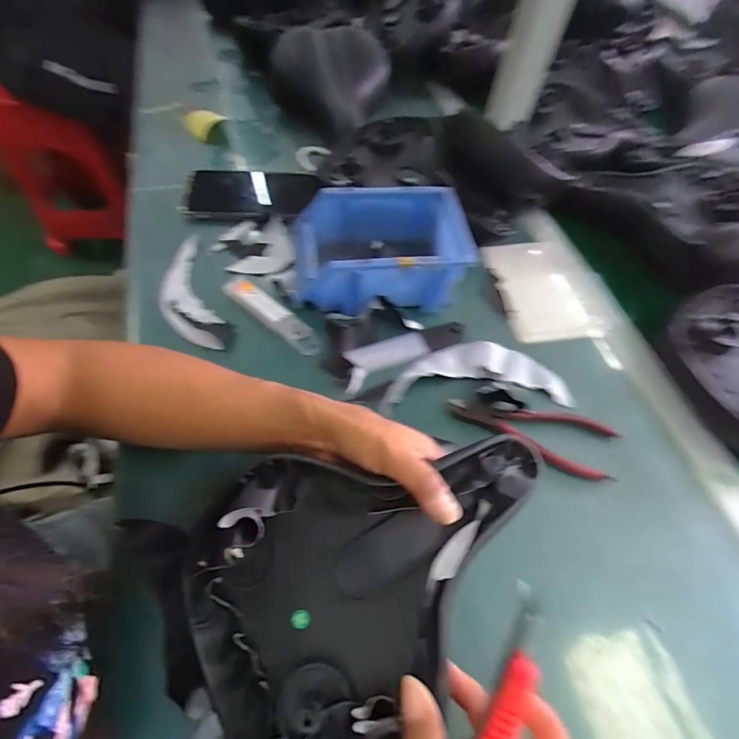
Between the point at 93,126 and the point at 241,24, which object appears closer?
the point at 241,24

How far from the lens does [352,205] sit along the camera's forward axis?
17.51 inches

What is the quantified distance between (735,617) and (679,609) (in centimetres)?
4.6

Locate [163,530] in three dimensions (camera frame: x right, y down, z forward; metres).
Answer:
(-0.157, 0.123, 0.310)

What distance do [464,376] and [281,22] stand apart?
0.833 m

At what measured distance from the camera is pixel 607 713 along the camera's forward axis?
277 mm

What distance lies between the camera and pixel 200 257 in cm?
46.9

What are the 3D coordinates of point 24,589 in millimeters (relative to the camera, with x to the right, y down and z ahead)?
(-156, 100, 184)

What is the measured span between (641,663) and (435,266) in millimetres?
352

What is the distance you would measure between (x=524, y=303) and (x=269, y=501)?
1.201 ft

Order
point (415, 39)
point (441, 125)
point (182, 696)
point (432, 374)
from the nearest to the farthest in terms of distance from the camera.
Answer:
point (182, 696) → point (432, 374) → point (441, 125) → point (415, 39)

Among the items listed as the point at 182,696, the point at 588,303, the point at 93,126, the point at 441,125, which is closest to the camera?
the point at 182,696

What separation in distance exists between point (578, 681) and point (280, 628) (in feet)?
0.698

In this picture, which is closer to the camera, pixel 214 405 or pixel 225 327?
pixel 214 405

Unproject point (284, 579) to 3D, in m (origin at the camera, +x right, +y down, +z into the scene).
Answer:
(-0.054, 0.134, 0.258)

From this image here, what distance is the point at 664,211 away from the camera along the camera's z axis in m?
0.528

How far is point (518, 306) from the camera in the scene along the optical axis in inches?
18.29

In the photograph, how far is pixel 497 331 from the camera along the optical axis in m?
0.439

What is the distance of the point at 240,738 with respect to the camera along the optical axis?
0.744 feet

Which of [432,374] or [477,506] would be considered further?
[432,374]

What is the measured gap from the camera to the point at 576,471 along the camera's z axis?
358 millimetres

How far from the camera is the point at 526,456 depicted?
11.56 inches

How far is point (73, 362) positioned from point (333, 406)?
0.182 m
